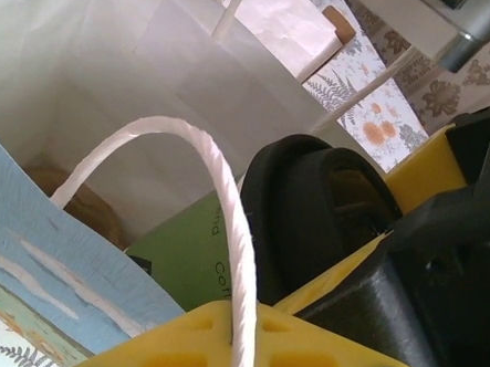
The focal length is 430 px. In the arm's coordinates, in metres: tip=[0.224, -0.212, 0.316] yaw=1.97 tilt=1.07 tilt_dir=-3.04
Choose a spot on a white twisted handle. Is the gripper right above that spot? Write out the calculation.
White twisted handle: at (227, 189)
Where the gripper would land: (237, 324)
Gap right in the image ≈ -0.019 m
Gap up in the image ≈ 0.014 m
Image right, in the arm's axes = (cos(yaw), sin(yaw)) = (cos(1.97), sin(1.97)) = (-0.389, 0.921)
Image up, in the arm's axes = (-sin(yaw), cos(yaw)) = (-0.921, -0.389)
Move = gap right × image right + gap up × image up = -0.019 × (-0.389, 0.921) + 0.014 × (-0.921, -0.389) = (-0.006, -0.023) m
Goal = tip + move = (0.224, -0.212) + (-0.006, -0.023) = (0.218, -0.235) m
Length of the move = √((-0.006)² + (-0.023)²) = 0.024 m
Lined up (within 0.02 m)? 0.024 ≥ 0.02, so no
